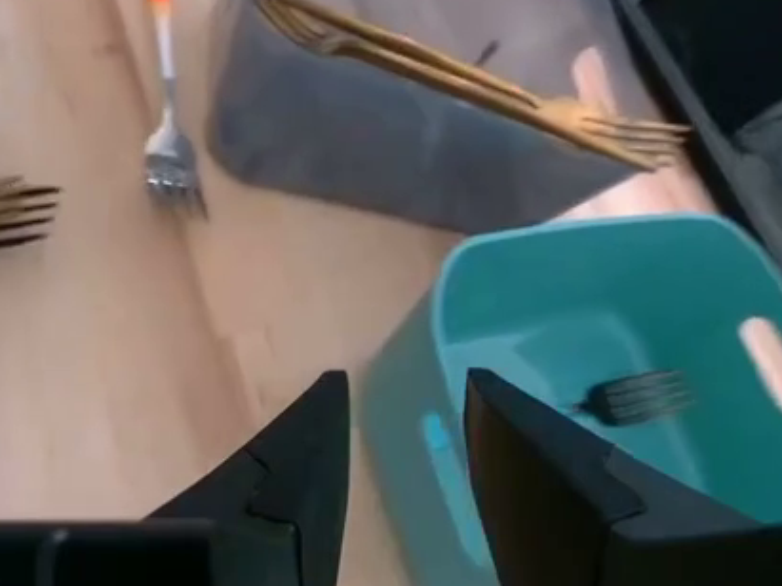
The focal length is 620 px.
To get the dark fork at column 636, row 394 out of the picture by the longest sideways route, do I slide it left or right?
=> left
If you covered the half of the photo that does show the part of the teal tray at column 512, row 324, which half would stay visible, left or right?
=> left
Turning the photo upside down by flipping it top to bottom, on which side would the orange-handled fork at column 168, row 139 appear, right or left?
=> left
If the photo is flipped horizontally, on which side of the dark fork at column 636, row 394 would the orange-handled fork at column 168, row 139 appear: right or left?
=> right
